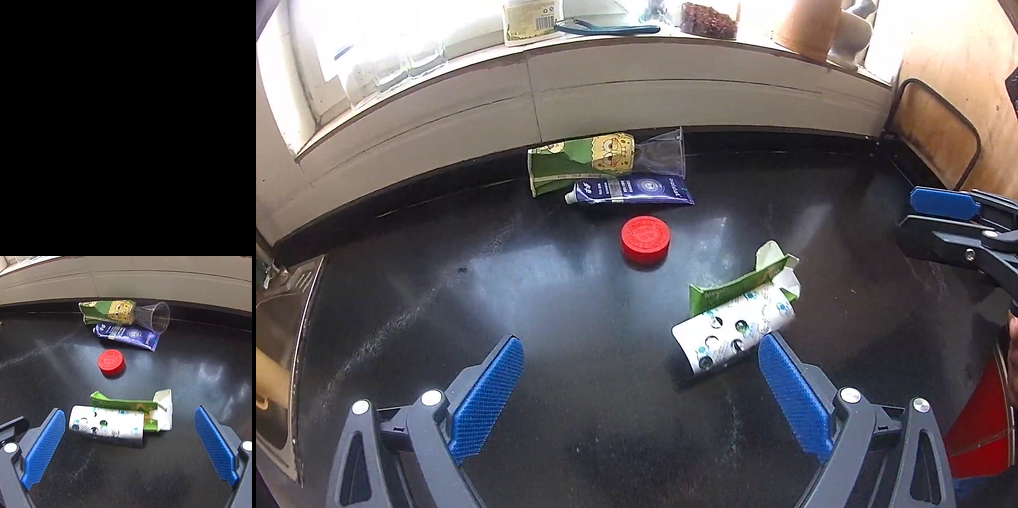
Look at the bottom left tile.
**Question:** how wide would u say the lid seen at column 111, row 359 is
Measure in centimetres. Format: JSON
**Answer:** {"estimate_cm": 5.0}

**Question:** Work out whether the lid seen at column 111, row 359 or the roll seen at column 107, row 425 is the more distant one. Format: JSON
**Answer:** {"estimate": "lid"}

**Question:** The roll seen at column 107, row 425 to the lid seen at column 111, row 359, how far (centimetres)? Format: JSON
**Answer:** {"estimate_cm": 13.5}

